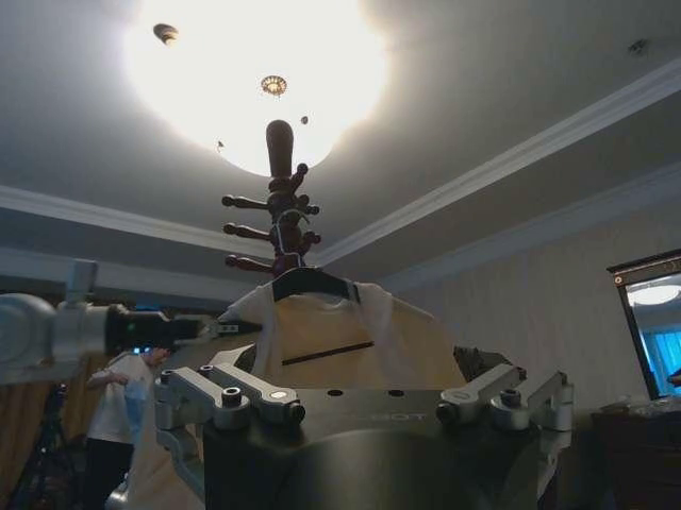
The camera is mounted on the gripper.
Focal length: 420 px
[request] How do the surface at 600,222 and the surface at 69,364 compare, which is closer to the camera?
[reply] the surface at 69,364
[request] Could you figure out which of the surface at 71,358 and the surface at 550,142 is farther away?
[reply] the surface at 550,142
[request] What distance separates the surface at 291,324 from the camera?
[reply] about 61.7cm
